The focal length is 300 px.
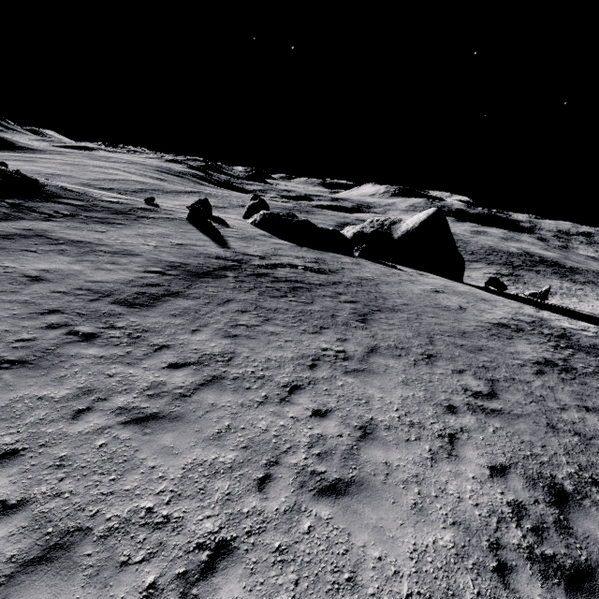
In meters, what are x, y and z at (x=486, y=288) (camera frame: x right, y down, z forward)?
(16.95, -0.98, 27.19)

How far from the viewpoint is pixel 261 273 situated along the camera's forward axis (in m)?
16.4

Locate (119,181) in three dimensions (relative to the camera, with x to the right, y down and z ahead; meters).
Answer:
(-47.79, -31.40, 79.44)

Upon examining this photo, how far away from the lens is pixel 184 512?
4.85 meters

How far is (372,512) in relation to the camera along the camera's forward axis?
536 centimetres

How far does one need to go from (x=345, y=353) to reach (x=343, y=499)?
5277 mm

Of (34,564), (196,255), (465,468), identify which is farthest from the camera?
(196,255)

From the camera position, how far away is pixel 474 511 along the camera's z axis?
18.7 ft

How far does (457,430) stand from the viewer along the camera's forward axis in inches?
304

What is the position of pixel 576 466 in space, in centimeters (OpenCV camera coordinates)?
(669, 404, 725)

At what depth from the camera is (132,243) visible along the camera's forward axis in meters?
17.0

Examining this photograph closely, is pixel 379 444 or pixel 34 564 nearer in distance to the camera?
pixel 34 564

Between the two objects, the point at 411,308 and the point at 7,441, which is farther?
the point at 411,308

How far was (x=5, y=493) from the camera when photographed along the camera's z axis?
4664mm

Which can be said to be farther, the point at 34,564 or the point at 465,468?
the point at 465,468

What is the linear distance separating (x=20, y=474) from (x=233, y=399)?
390 cm

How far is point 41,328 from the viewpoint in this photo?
8.74 meters

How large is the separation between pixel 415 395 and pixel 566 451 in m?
3.79

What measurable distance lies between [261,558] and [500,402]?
8271 mm

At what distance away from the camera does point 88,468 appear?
5.25 m

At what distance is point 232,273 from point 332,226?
55415mm

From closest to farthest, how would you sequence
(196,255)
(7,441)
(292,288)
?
(7,441) → (292,288) → (196,255)

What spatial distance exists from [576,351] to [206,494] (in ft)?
56.3
